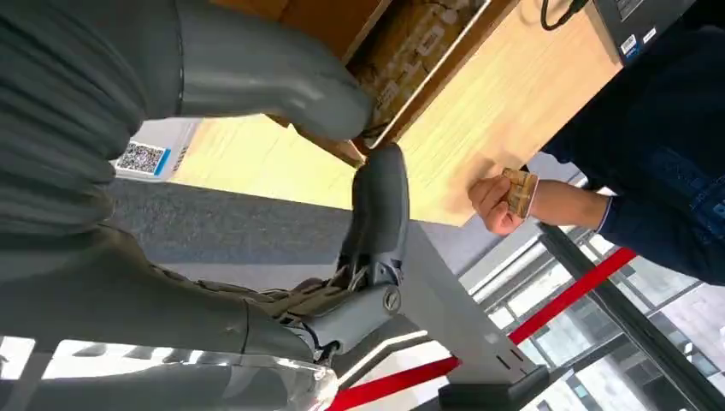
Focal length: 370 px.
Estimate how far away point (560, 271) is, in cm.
357.6
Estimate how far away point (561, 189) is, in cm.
59.9
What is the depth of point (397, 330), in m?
3.424
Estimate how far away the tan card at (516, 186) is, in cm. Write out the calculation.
Actual size: about 5.7 cm
Edges: (509, 211), (522, 170)
Size in the image = sqrt((522 - 509)^2 + (211 - 170)^2) = 43 px
Depth = focal length * actual size / size in the image = 370 * 5.7 / 43 = 49.0 cm
